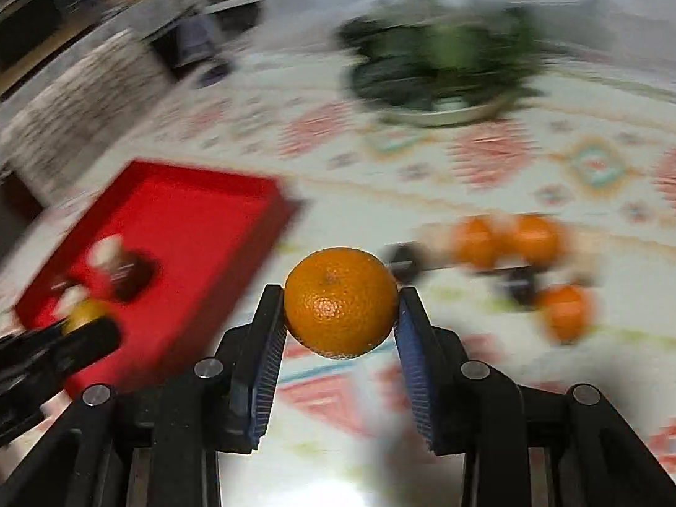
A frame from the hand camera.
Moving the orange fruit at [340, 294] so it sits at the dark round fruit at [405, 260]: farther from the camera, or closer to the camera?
farther
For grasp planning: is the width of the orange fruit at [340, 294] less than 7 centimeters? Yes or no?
Yes
